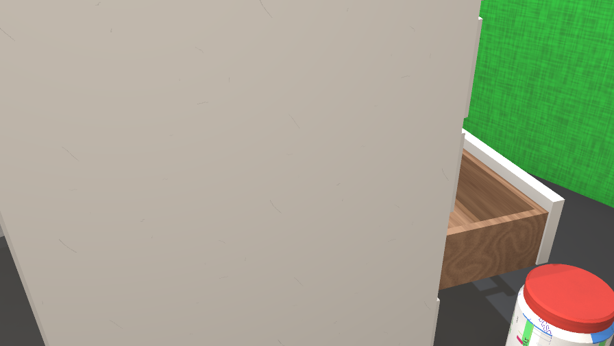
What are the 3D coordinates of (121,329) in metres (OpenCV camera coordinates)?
(-0.124, 0.105, 0.347)

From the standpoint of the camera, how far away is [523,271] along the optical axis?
60.7 centimetres

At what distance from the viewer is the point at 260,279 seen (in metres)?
0.365

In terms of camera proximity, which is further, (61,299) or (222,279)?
(222,279)

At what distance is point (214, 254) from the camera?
0.342 meters

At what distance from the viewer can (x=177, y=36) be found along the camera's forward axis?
270 mm

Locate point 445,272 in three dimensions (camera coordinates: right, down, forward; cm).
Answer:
(11.9, 8.5, 44.4)

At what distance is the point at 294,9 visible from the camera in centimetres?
28.3

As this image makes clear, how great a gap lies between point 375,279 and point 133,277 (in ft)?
0.591

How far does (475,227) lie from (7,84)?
351 mm

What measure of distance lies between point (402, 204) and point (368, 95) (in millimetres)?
93

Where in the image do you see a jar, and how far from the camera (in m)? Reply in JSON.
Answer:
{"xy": [562, 309], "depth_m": 0.402}

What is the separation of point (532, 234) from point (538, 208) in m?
0.024

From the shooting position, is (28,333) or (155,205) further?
(28,333)

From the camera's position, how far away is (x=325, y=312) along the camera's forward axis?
40.1 cm

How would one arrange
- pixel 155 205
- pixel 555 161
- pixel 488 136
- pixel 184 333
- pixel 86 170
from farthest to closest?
pixel 488 136 → pixel 555 161 → pixel 184 333 → pixel 155 205 → pixel 86 170

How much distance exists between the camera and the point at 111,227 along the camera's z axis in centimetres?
30.9

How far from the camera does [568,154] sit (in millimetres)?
748
